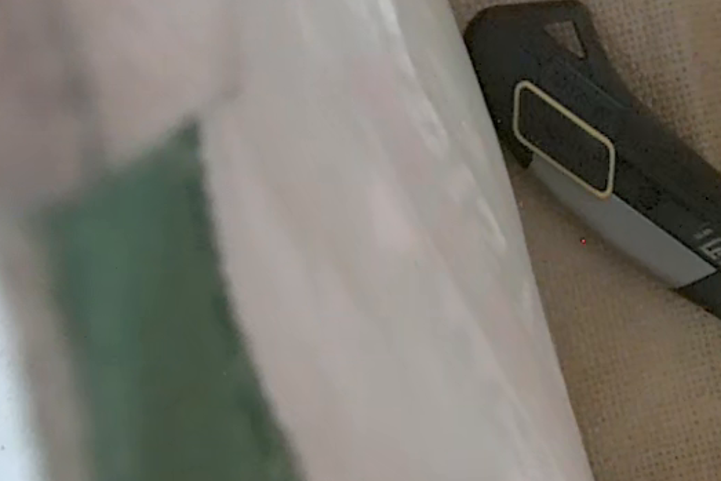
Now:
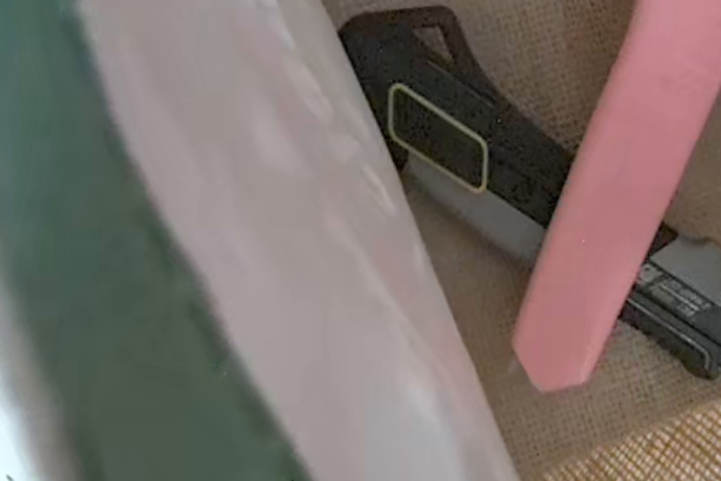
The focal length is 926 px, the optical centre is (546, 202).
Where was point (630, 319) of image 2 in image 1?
out of view
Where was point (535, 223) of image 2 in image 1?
[661, 232]
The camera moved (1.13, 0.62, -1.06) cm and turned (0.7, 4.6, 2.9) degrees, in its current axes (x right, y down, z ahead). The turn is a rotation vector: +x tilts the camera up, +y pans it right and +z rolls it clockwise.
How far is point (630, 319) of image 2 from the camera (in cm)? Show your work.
Same point in image 1: out of view, so can't triangulate
Depth by eye ≈ 27.2 cm
